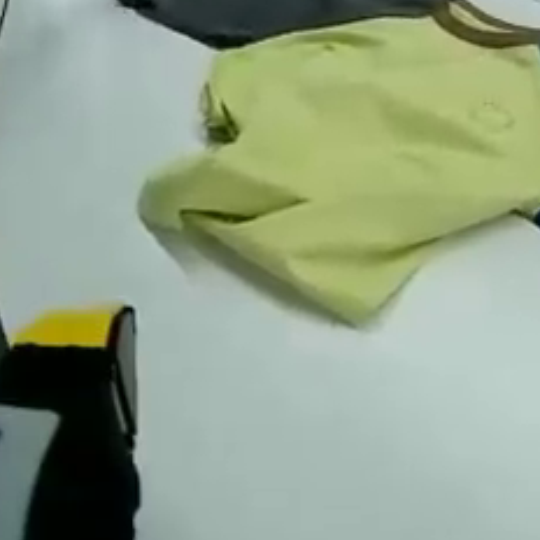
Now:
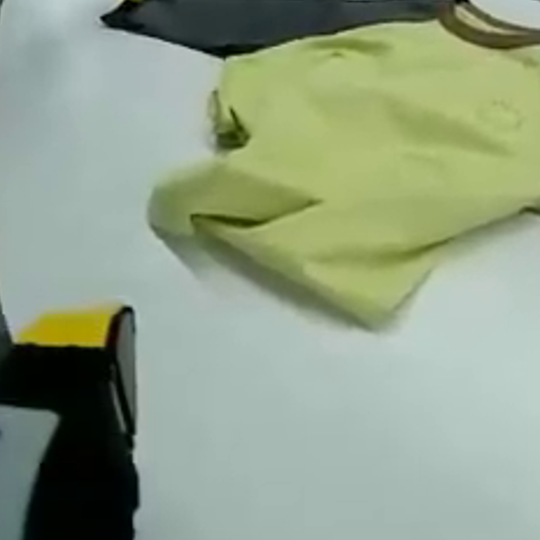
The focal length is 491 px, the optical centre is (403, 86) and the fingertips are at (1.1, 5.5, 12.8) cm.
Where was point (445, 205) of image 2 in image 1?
[433, 206]
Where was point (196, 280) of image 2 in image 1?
[185, 275]
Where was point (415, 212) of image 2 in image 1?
[402, 212]
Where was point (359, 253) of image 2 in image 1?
[347, 251]
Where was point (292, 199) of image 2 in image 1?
[278, 196]
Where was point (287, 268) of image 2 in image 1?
[271, 265]
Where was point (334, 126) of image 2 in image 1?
[324, 122]
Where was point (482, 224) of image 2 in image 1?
[470, 225]
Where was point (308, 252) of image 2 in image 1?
[293, 249]
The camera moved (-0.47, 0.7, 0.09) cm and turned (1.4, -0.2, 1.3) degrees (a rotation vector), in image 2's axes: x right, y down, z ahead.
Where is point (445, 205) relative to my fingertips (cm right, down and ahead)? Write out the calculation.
Same point in image 1: (433, 206)
Lens distortion: too large to triangulate
Estimated depth ≈ 28.0 cm
Right of the camera ≈ 2.5 cm
Down from the camera ≈ 7.0 cm
Offset = (right, down, depth) - fingertips = (2.5, 7.0, 28.0) - (1.1, 5.5, 12.8) = (1.4, 1.5, 15.2) cm
Would the fingertips close on that exact spot? no
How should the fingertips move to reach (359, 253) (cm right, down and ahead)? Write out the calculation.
Same point in image 1: (347, 251)
Lens distortion: small
With the camera's turn undone = (347, 251) rotated by (-1.4, 0.2, -1.3) degrees = (352, 266)
Parallax in y = 266 - 253 = 13 px
Pixels from centre = 266 - 86 = 180 px
Depth = (focal length · move down - pixels from centre · move ahead) / parallax = (491 · 0.7 - 180 · 0.09) / 13 = (343.7 - 16.2) / 13 = 327.5 / 13 = 25.2 cm
Right of the camera ≈ -2.3 cm
Down from the camera ≈ 9.0 cm
Offset = (right, down, depth) - fingertips = (-2.3, 9.0, 25.2) - (1.1, 5.5, 12.8) = (-3.4, 3.5, 12.4) cm
Would the fingertips close on that exact spot? no
